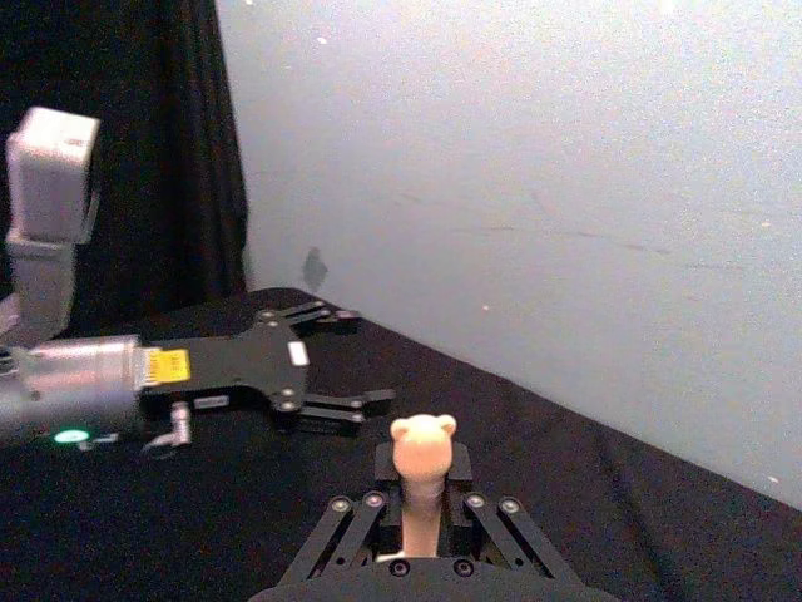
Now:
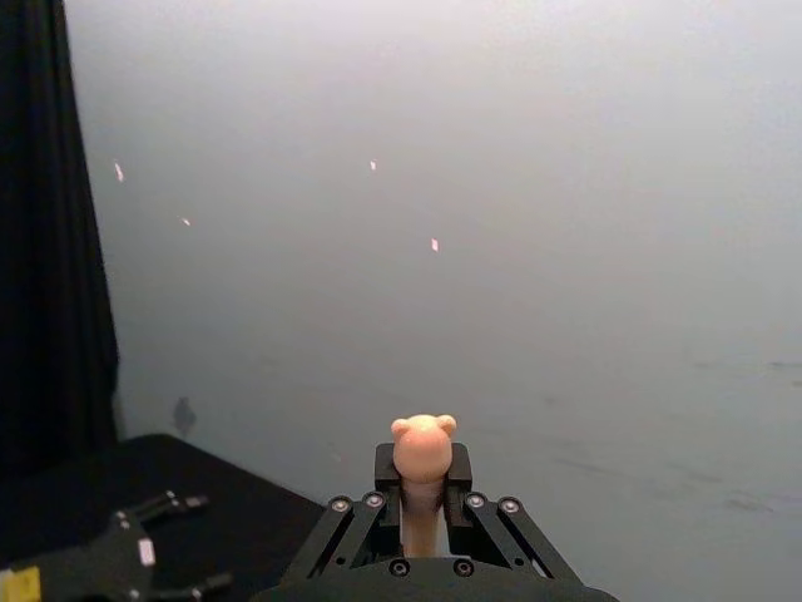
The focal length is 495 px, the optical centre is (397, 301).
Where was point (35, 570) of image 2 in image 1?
[183, 351]
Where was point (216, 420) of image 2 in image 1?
[347, 271]
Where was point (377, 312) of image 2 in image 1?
[562, 121]
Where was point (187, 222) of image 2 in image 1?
[322, 40]
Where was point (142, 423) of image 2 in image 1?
[271, 278]
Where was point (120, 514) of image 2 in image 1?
[268, 314]
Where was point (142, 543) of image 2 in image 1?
[292, 345]
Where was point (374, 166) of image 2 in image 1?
out of view
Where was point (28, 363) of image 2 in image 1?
[165, 209]
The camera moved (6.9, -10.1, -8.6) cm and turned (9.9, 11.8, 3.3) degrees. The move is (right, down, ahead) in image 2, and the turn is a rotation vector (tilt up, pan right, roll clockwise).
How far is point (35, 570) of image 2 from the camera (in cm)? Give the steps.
Same point in image 1: (183, 351)
Lens distortion: small
With the camera's turn undone = (183, 351) rotated by (-9.9, -11.8, -3.3) degrees = (43, 470)
Disparity in y = 470 - 570 = -100 px
Pixels from centre = 470 - 301 = 169 px
Depth = (focal length × move down - pixels from centre × move ahead) / disparity = (495 × (-10.1) - 169 × (-8.6)) / (-100) = (-4999.5 - (-1453.4)) / (-100) = -3546.1 / (-100) = 35.5 cm
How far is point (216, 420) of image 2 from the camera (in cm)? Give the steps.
Same point in image 1: (347, 271)
Lens distortion: small
With the camera's turn undone = (347, 271) rotated by (-9.9, -11.8, -3.3) degrees = (240, 364)
Disparity in y = 364 - 420 = -56 px
Pixels from centre = 364 - 301 = 63 px
Depth = (focal length × move down - pixels from centre × move ahead) / disparity = (495 × (-10.1) - 63 × (-8.6)) / (-56) = (-4999.5 - (-541.8)) / (-56) = -4457.7 / (-56) = 79.6 cm
